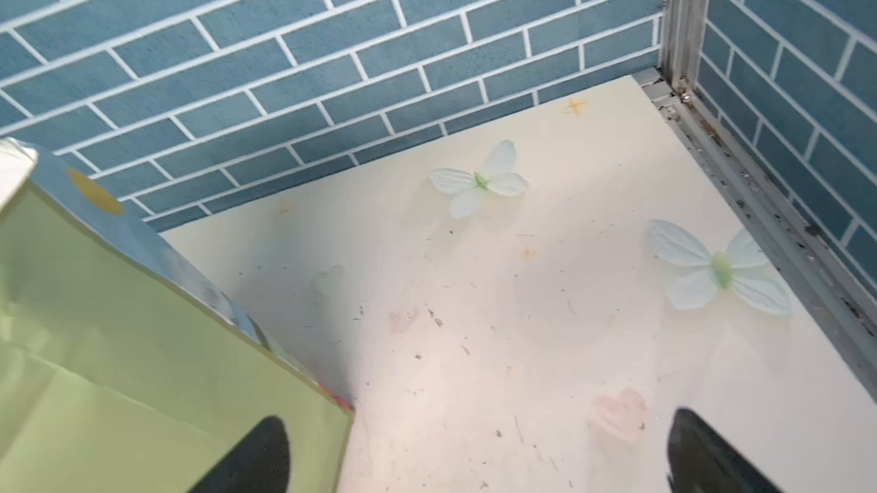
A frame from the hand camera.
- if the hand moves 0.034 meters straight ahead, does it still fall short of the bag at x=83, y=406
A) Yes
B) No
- A
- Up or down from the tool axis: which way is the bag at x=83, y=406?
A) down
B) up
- A
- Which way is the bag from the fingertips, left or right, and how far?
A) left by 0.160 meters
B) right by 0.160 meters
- A
